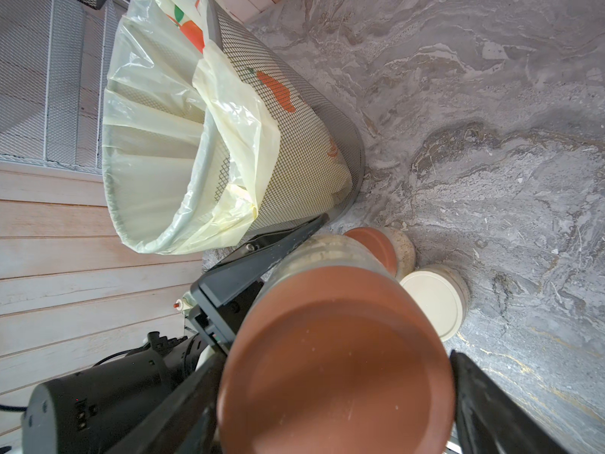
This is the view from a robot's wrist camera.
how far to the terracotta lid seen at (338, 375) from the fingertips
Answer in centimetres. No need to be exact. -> approximately 2 centimetres
